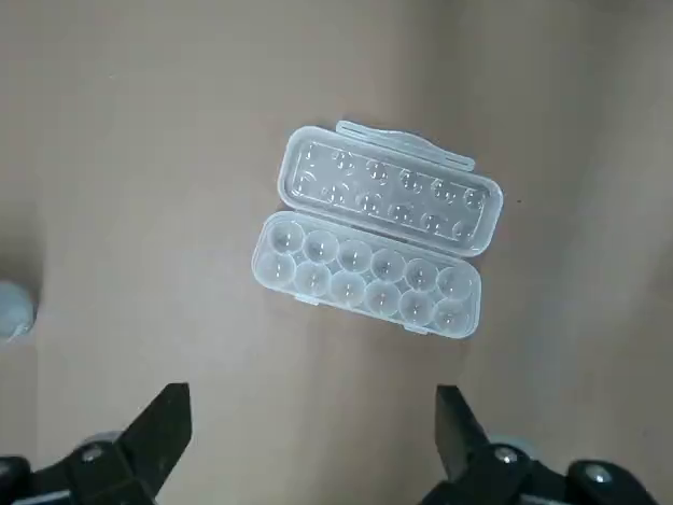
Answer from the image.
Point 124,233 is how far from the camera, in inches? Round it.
I'd say 23 in.
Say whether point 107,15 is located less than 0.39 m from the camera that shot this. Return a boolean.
false
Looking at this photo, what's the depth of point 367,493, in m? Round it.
Maybe 0.63 m.
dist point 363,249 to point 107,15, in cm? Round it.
46 cm
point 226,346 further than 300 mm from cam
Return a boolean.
true
